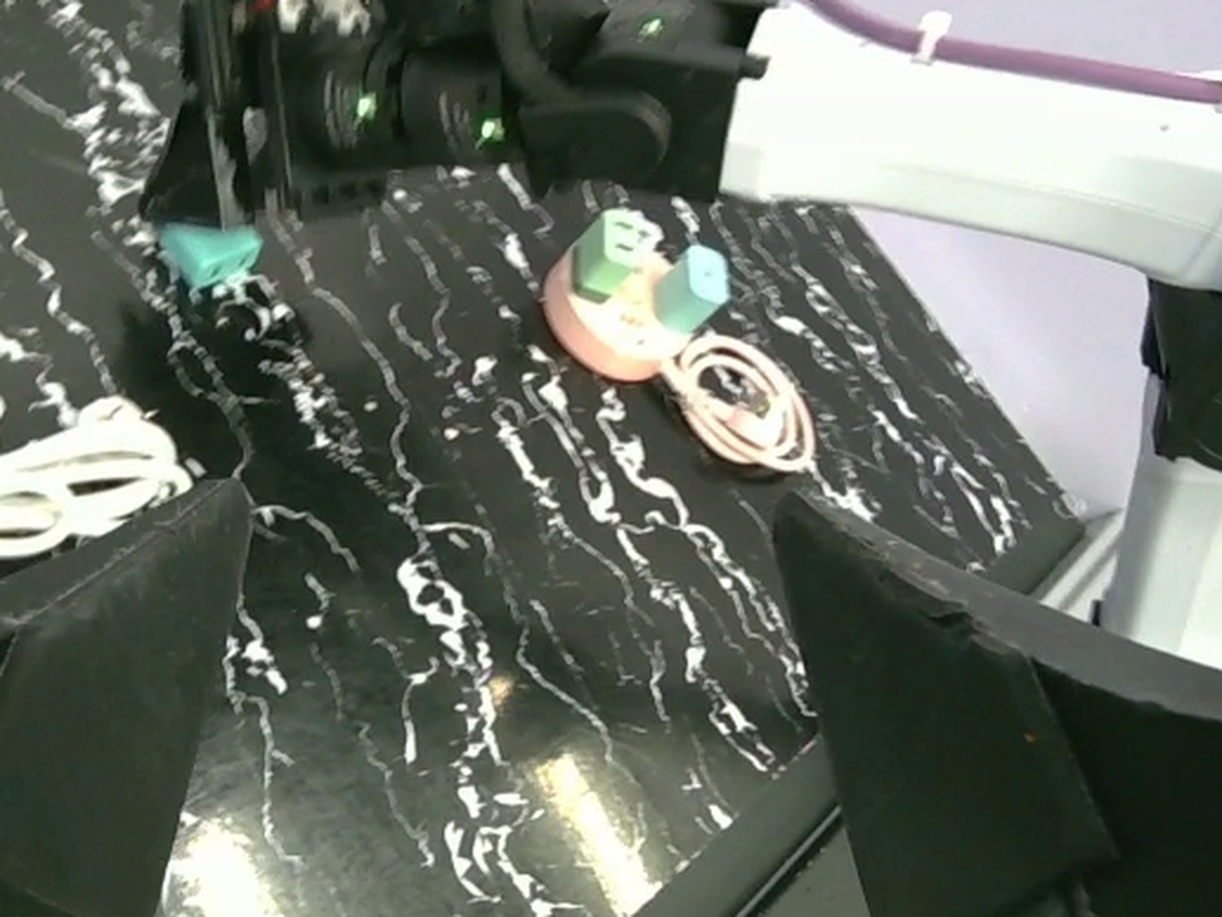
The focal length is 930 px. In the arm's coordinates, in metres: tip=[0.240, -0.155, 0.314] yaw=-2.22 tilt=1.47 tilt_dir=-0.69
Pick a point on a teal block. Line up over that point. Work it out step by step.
Teal block: pixel (611, 251)
Going straight down, the gripper lands at: (194, 808)
Gap right in the picture ≈ 0.168 m
Gap up in the picture ≈ 0.315 m
Picture right, in the arm's axes = (cos(yaw), sin(yaw)) = (cos(-2.22), sin(-2.22)) = (-0.605, -0.797)
Picture up, in the arm's axes = (-sin(yaw), cos(yaw)) = (0.797, -0.605)
Move = gap right × picture right + gap up × picture up = 0.168 × (-0.605, -0.797) + 0.315 × (0.797, -0.605) = (0.149, -0.324) m
Target = tip + move = (0.240, -0.155) + (0.149, -0.324) = (0.389, -0.479) m
Distance to move = √(0.149² + (-0.324)²) = 0.357 m
Lined up already (within 0.02 m)? 0.357 ≥ 0.02, so no
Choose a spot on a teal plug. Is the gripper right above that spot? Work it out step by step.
Teal plug: pixel (206, 258)
Going straight down, the gripper lands at: (194, 808)
Gap right in the picture ≈ -0.050 m
Gap up in the picture ≈ 0.257 m
Picture right, in the arm's axes = (cos(yaw), sin(yaw)) = (cos(-2.22), sin(-2.22)) = (-0.605, -0.797)
Picture up, in the arm's axes = (-sin(yaw), cos(yaw)) = (0.797, -0.605)
Move = gap right × picture right + gap up × picture up = -0.050 × (-0.605, -0.797) + 0.257 × (0.797, -0.605) = (0.235, -0.116) m
Target = tip + move = (0.240, -0.155) + (0.235, -0.116) = (0.475, -0.271) m
Distance to move = √(0.235² + (-0.116)²) = 0.262 m
Lined up (within 0.02 m)? 0.262 ≥ 0.02, so no
